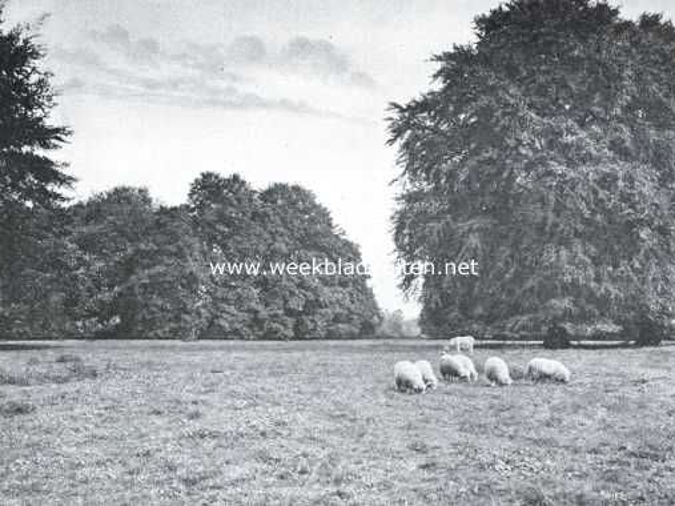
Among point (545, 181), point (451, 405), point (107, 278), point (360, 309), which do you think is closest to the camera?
point (451, 405)

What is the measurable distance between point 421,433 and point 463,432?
2.71ft

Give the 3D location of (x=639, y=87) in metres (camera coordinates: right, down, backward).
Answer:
(13.35, -7.32, -31.51)

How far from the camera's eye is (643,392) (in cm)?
1712

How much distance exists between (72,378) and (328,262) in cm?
4277

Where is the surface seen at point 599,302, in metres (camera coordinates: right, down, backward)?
(11.17, 2.13, -30.40)

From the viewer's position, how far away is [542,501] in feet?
29.5

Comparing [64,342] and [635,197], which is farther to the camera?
[64,342]

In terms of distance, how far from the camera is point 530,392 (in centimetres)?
1758

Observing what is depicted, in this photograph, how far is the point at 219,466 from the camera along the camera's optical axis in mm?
11038

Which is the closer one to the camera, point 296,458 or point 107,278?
point 296,458

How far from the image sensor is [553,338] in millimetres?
32353

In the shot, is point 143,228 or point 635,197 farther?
point 143,228

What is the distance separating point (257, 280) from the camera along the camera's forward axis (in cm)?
6102

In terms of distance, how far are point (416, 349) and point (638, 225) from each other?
10.9 meters

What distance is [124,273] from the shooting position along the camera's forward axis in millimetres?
54951

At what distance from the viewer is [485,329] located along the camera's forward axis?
31922 mm

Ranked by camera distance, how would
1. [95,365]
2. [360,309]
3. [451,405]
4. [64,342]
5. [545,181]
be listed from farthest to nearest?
[360,309] > [64,342] > [545,181] > [95,365] > [451,405]

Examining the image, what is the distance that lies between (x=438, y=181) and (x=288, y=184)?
34.8 meters

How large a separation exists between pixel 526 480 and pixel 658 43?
2845 cm

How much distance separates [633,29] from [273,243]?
35.9 m

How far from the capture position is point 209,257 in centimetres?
5775

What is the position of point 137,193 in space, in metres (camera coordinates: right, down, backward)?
(-16.67, -4.95, -60.08)
